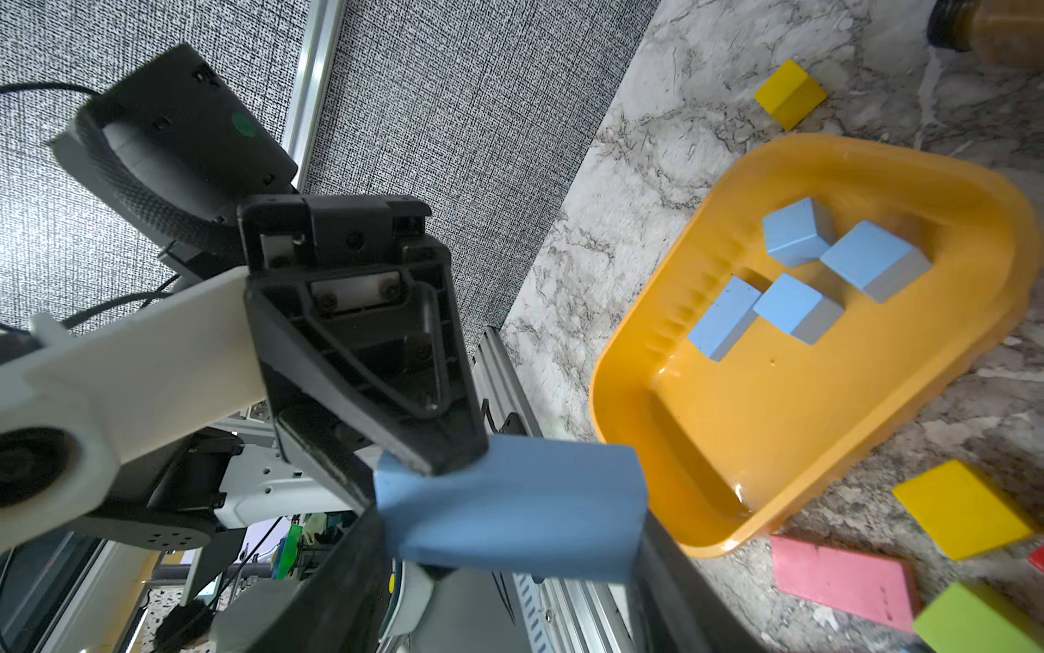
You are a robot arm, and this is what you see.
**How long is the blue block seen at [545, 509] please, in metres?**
0.061

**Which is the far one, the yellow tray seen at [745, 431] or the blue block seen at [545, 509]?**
yellow tray

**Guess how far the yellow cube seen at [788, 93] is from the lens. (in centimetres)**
28.0

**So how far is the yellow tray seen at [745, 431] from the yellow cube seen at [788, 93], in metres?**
0.243

